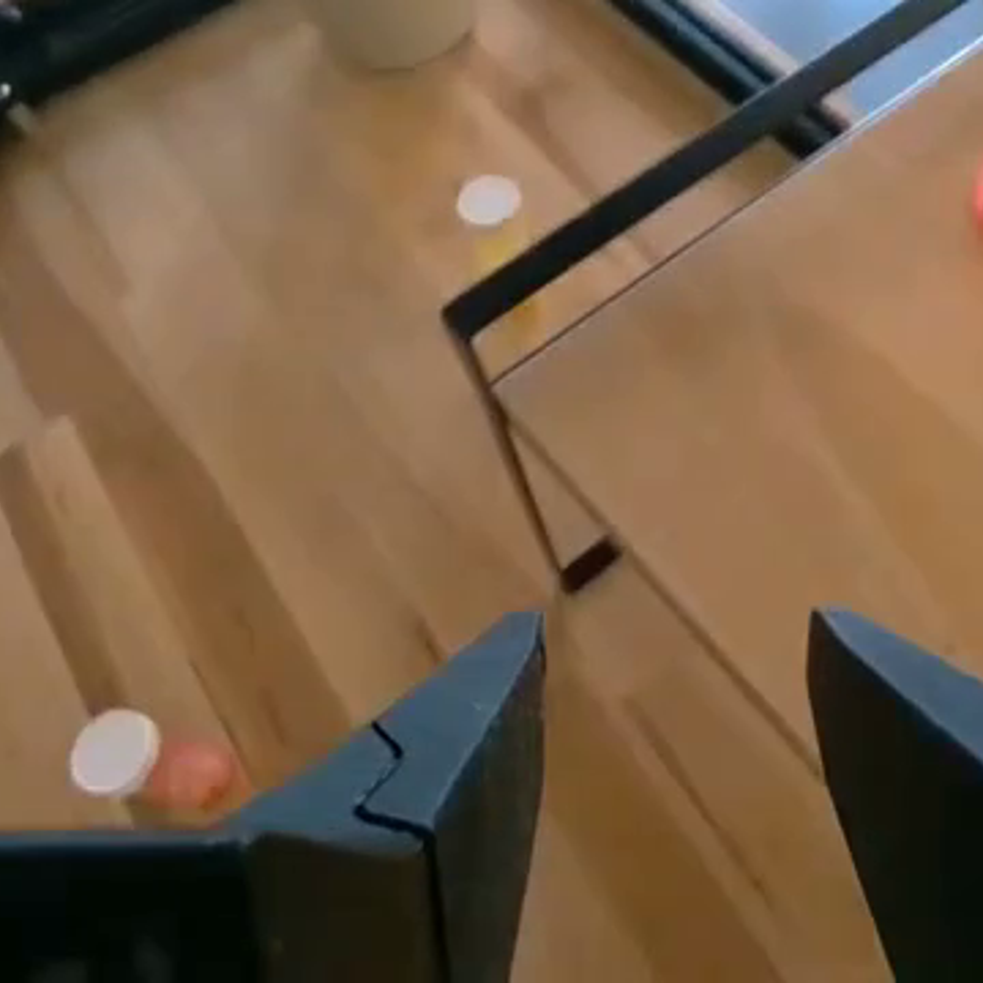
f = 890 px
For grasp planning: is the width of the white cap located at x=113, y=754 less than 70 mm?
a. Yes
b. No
a
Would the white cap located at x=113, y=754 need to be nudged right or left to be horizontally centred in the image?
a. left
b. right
b
